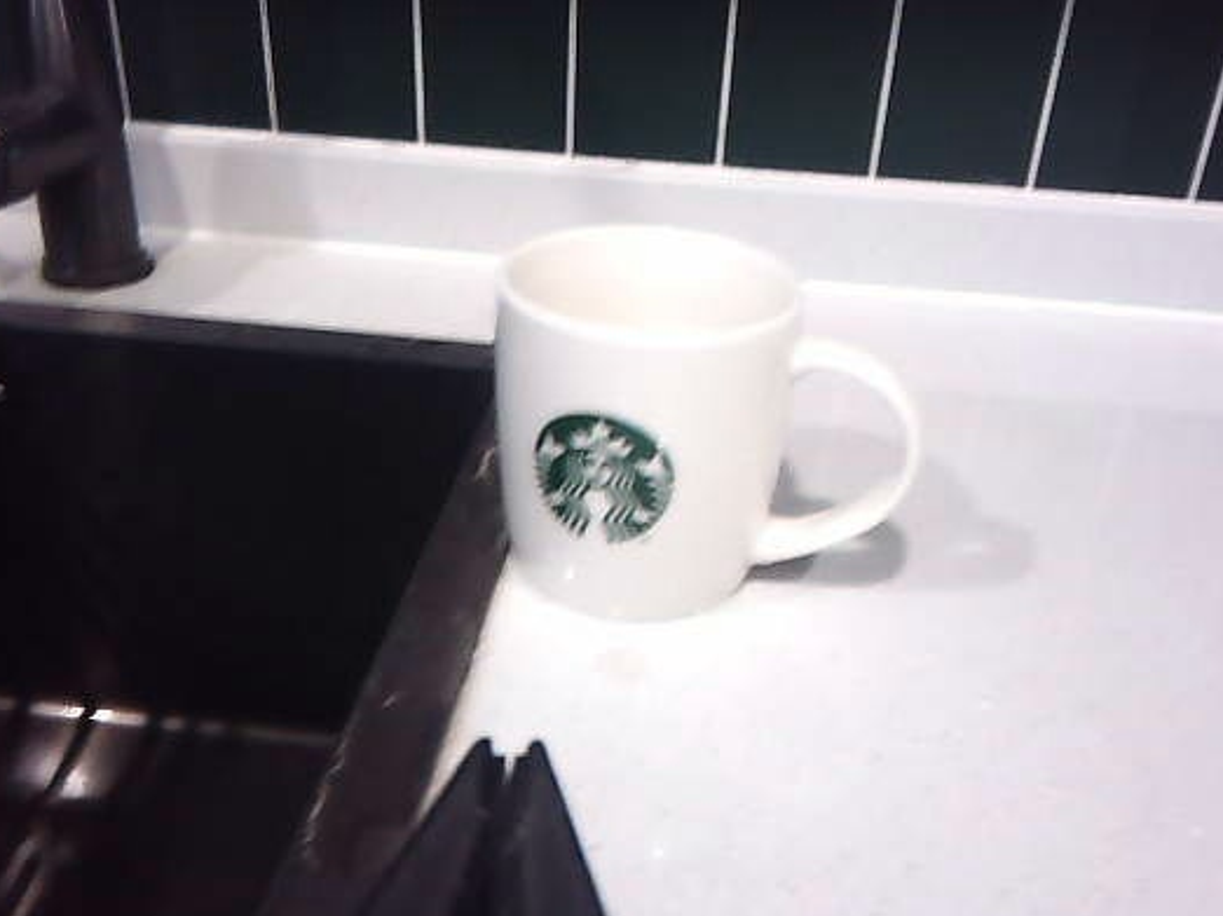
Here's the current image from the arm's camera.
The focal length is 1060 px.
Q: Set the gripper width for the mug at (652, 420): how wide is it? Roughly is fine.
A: approx. 0.12m
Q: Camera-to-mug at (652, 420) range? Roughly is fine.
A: approx. 0.27m
